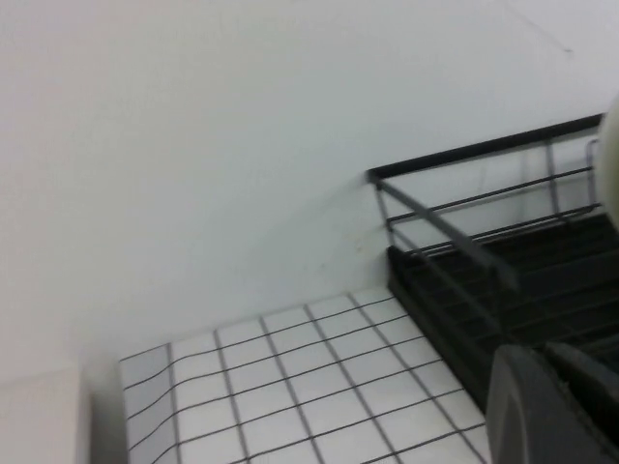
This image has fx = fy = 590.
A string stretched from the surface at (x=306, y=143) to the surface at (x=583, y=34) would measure 30.2 cm.
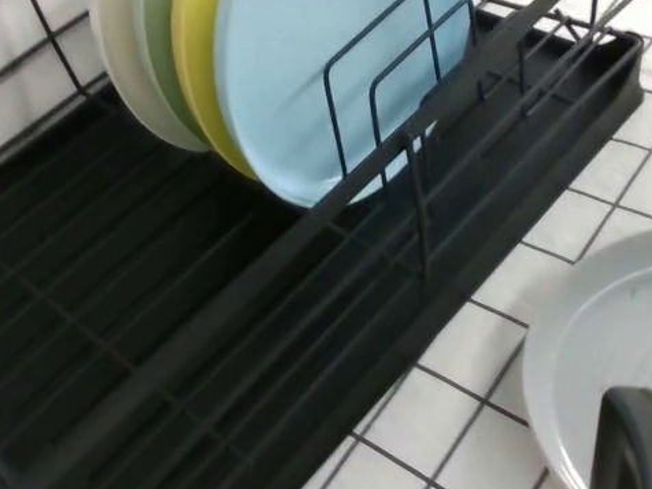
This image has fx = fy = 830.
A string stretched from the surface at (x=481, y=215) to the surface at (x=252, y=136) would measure 13.2 cm.
